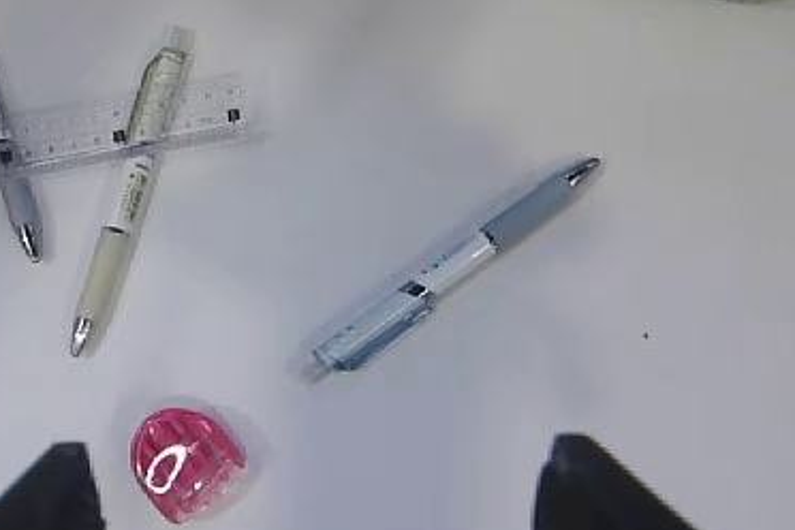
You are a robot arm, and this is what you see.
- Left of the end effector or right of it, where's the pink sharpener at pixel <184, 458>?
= left
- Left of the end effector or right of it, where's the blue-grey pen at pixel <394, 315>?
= right
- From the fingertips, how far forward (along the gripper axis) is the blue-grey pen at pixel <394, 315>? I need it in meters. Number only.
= 0.265
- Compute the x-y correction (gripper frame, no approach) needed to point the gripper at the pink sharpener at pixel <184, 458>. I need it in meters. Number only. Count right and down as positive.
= -0.044, 0.167
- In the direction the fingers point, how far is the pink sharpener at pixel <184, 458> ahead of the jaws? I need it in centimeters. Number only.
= 23.4
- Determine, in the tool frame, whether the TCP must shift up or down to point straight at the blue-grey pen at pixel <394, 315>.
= down
